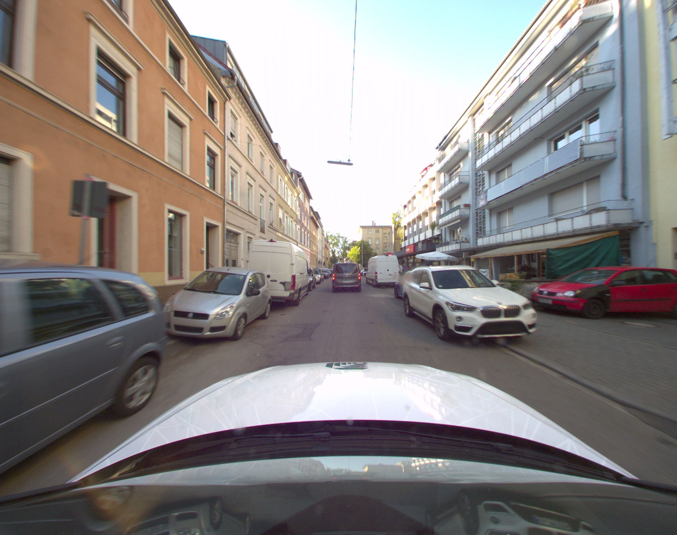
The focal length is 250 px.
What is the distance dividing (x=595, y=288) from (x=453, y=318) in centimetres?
528

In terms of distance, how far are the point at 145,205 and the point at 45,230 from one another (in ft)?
9.34

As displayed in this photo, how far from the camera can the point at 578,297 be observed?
23.4ft

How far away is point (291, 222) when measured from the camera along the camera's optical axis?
1189 inches

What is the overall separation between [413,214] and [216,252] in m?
50.2

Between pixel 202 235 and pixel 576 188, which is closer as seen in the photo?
pixel 202 235

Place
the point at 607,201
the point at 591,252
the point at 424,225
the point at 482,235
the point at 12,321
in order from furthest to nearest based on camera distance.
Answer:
the point at 424,225 > the point at 482,235 > the point at 607,201 > the point at 591,252 > the point at 12,321

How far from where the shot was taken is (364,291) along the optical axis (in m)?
16.0

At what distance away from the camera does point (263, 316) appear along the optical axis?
805cm

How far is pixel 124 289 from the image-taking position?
277 cm

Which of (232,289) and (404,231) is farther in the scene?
(404,231)

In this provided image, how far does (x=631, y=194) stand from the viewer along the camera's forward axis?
363 inches

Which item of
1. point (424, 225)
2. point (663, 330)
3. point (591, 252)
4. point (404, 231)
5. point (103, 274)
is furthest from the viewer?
point (404, 231)

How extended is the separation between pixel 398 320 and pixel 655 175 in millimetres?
10145

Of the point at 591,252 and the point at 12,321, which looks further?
the point at 591,252

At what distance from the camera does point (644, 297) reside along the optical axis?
277 inches

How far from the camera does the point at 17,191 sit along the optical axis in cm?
484

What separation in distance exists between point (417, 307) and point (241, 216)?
1221 centimetres

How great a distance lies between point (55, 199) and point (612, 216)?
647 inches

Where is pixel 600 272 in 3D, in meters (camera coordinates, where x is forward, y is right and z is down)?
(8.27, 8.38, 0.22)

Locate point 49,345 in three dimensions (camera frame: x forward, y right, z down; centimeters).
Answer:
(190, -221, 59)

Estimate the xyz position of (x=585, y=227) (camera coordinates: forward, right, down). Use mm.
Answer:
(10095, 9637, -1496)

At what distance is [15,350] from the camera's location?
1764 millimetres
